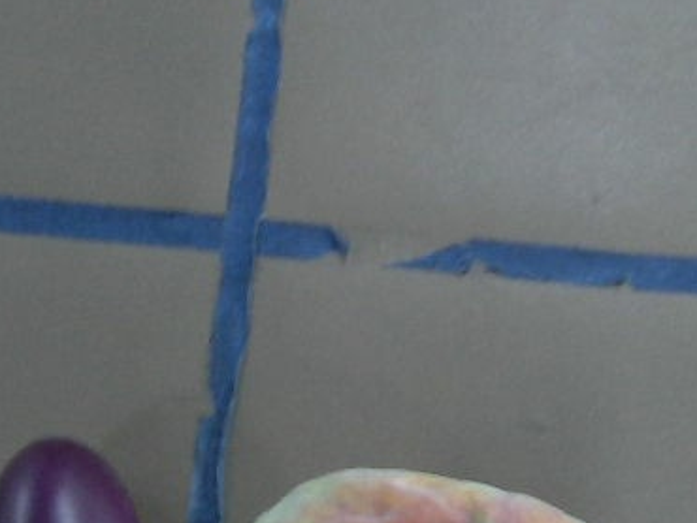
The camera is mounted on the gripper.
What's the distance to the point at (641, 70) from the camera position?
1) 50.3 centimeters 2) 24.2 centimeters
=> 2
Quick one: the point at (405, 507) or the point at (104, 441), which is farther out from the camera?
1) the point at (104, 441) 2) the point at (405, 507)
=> 1
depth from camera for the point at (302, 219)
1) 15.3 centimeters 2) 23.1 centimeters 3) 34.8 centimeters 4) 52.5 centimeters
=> 2
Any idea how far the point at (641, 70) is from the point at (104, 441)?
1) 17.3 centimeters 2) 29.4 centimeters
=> 1
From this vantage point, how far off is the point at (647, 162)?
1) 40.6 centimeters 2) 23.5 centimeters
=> 2
